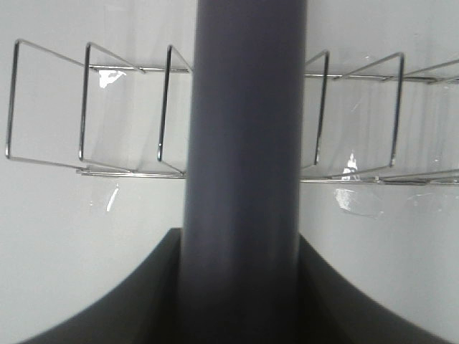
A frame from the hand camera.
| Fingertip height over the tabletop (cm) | 16 |
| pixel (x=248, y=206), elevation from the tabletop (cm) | 20 |
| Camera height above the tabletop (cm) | 28 |
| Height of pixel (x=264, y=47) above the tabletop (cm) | 20 |
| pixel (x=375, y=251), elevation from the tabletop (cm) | 0 |
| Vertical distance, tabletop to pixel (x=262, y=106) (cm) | 20 |
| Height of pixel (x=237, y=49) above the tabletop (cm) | 20 |
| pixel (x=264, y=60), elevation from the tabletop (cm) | 20 |
